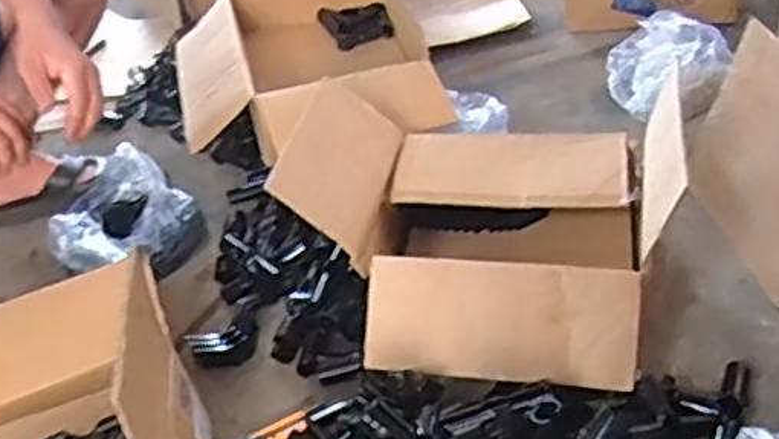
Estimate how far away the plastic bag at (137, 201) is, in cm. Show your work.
Opposite edges: (162, 168), (65, 270)
Real size ≈ 20.4 cm
Size in pixels = √((162 - 65)² + (270 - 168)²) = 141 px
Focal length ≈ 870 px
Depth = focal length · real size / size in pixels = 870 · 20.4 / 141 = 125.9 cm
